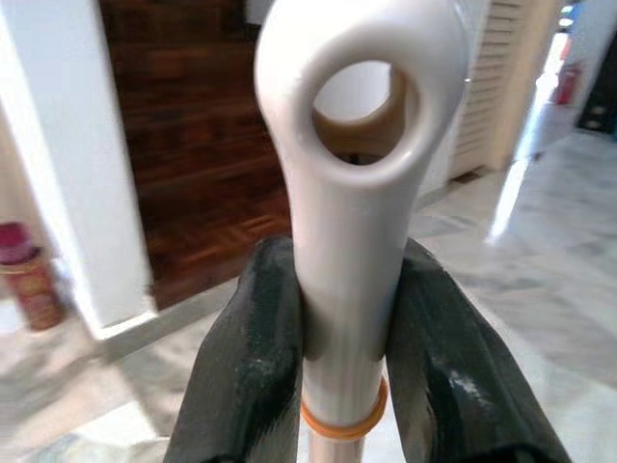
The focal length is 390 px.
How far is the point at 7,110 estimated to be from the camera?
0.938m

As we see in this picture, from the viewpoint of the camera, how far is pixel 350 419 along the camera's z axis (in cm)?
10.0

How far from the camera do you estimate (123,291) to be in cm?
95.2

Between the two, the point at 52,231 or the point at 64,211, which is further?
the point at 52,231

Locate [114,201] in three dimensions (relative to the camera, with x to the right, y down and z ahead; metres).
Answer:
(-0.440, -0.064, 0.854)

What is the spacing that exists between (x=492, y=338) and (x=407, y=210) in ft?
0.084

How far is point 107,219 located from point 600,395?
1.248m

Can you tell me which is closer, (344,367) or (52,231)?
(344,367)

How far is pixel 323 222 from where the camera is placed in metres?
0.063

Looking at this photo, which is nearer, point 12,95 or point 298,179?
point 298,179

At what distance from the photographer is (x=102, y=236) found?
0.867 metres

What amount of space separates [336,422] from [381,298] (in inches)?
1.82

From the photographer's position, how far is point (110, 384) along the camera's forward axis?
94.0 cm

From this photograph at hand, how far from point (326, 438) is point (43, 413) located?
104.0cm

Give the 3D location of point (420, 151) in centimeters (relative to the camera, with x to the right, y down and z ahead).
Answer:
(1.6, -1.2, 6.1)

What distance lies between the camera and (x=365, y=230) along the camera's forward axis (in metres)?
0.062

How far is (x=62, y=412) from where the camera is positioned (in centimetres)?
87.6

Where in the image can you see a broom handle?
[352, 193]
